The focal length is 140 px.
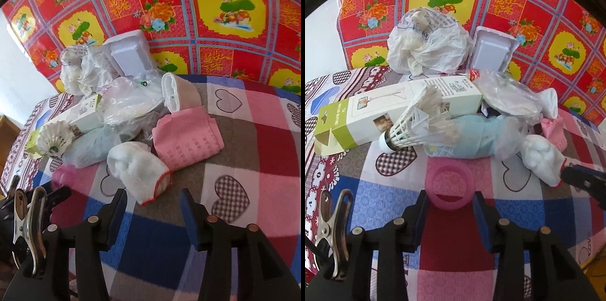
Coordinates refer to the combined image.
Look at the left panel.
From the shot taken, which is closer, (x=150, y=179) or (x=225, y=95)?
(x=150, y=179)

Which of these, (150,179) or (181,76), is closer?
(150,179)

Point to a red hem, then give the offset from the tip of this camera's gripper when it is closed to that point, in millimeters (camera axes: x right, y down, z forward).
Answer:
[155, 192], offset (1, 2, 15)

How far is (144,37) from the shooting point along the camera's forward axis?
0.607ft

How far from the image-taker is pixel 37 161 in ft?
0.863

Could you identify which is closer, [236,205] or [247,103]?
[236,205]

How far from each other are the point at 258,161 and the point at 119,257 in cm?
20.9

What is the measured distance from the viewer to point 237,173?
0.146 metres

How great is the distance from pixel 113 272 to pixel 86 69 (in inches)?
14.05

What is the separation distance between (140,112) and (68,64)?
0.768ft

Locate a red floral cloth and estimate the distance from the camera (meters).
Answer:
(246, 58), 0.176 meters

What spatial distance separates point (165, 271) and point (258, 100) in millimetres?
285

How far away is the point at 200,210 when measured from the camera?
3.27 inches

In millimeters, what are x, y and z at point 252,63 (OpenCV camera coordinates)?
(189, -168, 178)

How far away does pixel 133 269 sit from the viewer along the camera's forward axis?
122mm

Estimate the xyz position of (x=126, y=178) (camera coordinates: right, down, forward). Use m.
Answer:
(-0.026, 0.031, 0.156)

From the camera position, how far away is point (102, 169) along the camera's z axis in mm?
200

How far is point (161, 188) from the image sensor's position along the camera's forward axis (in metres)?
0.150

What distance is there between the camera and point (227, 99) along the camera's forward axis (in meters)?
0.201
